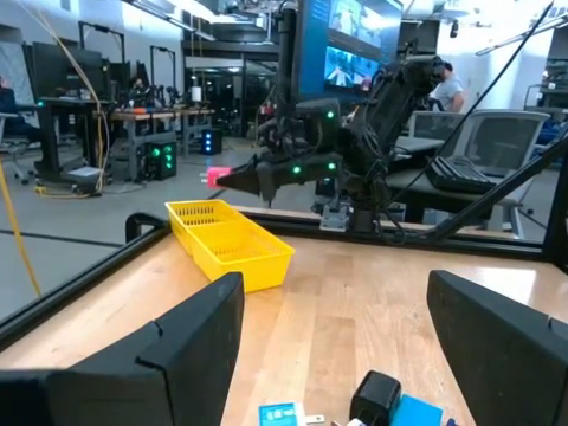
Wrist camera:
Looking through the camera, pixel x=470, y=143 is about 6.1 feet away.
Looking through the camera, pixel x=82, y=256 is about 8.9 feet away.
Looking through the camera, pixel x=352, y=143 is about 2.1 feet away.
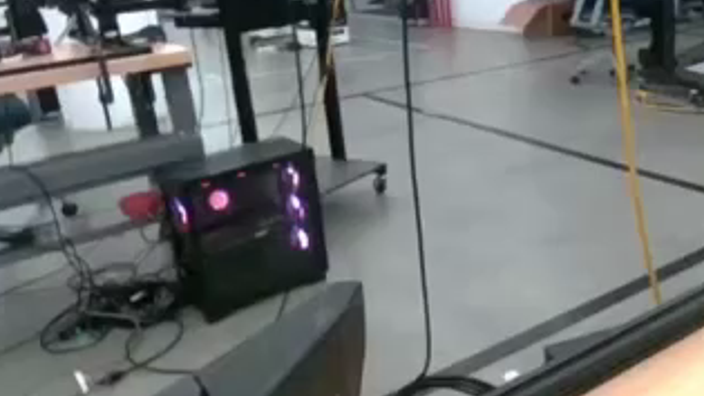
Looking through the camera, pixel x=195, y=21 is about 10.0 feet away.
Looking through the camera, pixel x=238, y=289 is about 8.6 feet away.
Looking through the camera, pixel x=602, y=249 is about 8.5 feet away.
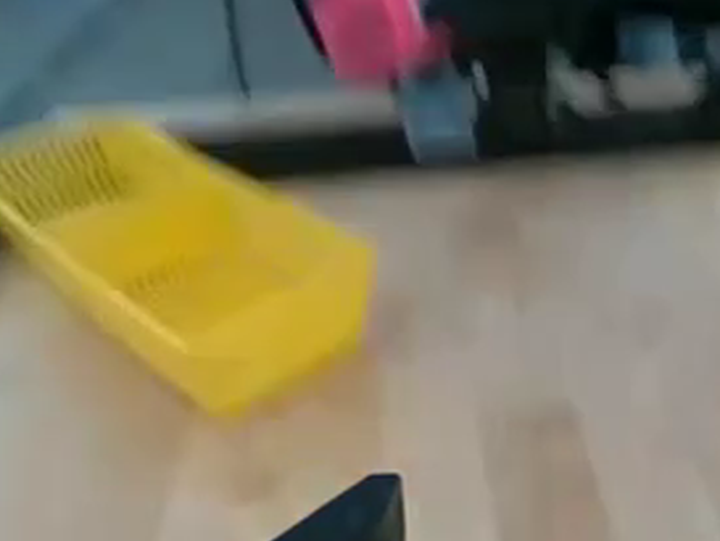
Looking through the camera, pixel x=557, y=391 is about 1.4 feet away.
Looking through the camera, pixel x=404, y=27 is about 1.1 feet away.
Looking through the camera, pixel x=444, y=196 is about 2.0 feet away.
